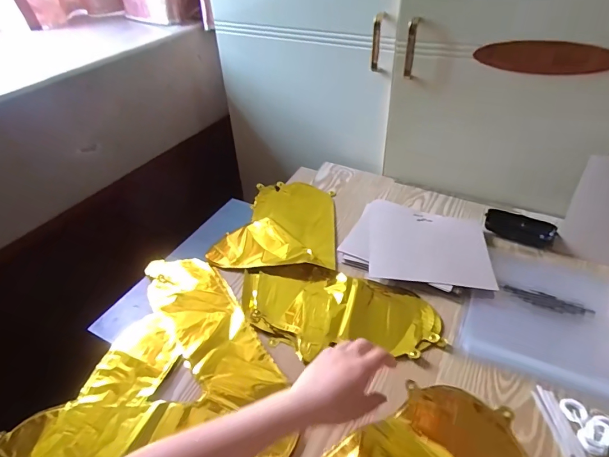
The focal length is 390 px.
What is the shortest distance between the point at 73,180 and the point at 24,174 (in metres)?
0.132

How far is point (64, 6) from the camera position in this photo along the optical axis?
4.570 ft

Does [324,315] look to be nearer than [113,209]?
Yes

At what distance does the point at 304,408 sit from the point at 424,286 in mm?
336

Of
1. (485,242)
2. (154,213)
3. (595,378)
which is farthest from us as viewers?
(154,213)

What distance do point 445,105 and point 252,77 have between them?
0.500 metres

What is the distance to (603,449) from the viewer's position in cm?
45.4

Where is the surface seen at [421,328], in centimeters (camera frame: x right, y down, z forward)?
(16.9, 14.6, 58.5)

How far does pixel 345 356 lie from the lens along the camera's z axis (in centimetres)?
43.1

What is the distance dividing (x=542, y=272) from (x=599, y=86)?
0.981 ft

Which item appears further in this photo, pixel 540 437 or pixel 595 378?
pixel 595 378

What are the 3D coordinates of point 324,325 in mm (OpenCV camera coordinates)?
(28, 144, 584)

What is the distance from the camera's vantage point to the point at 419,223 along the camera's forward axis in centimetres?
74.3

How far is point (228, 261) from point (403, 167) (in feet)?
1.387

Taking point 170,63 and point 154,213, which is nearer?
point 170,63

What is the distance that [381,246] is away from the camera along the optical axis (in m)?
0.700

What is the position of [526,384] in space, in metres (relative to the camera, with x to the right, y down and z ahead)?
(0.282, 0.199, 0.523)

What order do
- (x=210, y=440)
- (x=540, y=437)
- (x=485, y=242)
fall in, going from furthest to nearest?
(x=485, y=242)
(x=540, y=437)
(x=210, y=440)

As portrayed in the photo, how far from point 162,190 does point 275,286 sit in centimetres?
71.0

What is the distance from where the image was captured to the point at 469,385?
520mm

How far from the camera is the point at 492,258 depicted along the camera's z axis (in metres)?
0.697

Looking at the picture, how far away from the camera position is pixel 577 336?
1.878 ft

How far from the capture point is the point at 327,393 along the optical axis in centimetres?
39.3
